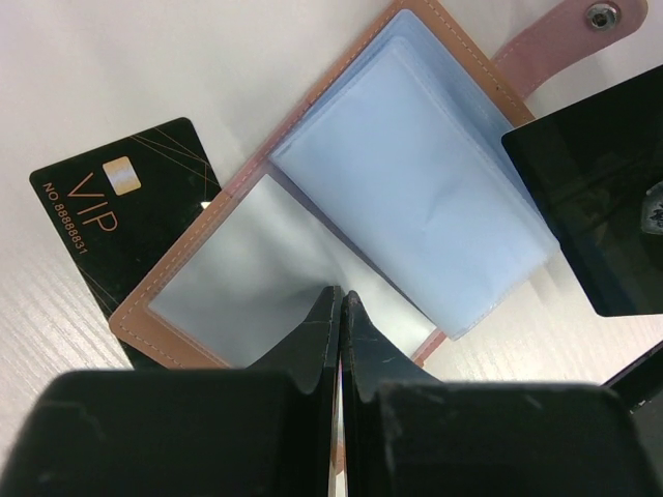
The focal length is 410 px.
Can you tell how far the spot at pixel [241, 183] is from the camera?
[A] 24.8 centimetres
[B] 14.1 centimetres
[B] 14.1 centimetres
The spot at pixel [76, 317] — depth?
[A] 31.3 centimetres
[B] 8.9 centimetres
[C] 20.6 centimetres
[D] 13.5 centimetres
[D] 13.5 centimetres
What depth does the camera see the spot at pixel [111, 95] at?
[A] 5.8 centimetres
[B] 12.8 centimetres
[C] 19.0 centimetres
[D] 8.6 centimetres
[B] 12.8 centimetres
